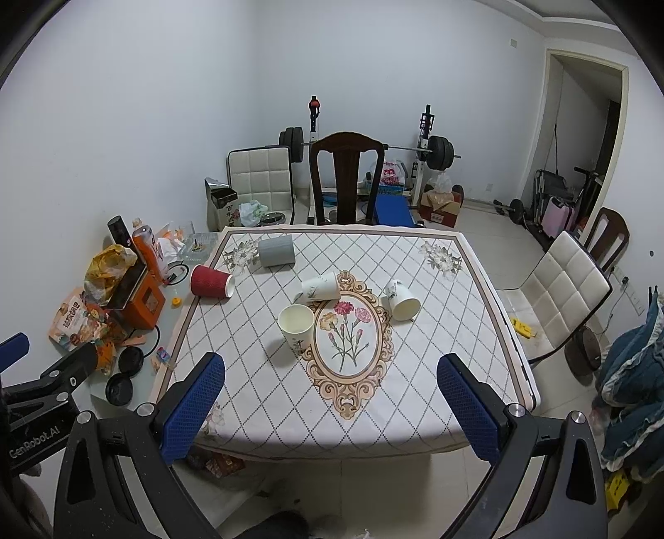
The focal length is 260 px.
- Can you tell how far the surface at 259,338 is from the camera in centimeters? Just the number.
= 58.4
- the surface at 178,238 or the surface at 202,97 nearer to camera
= surface at 178,238
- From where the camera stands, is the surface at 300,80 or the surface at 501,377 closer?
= surface at 501,377
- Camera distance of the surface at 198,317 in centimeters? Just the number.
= 62.4
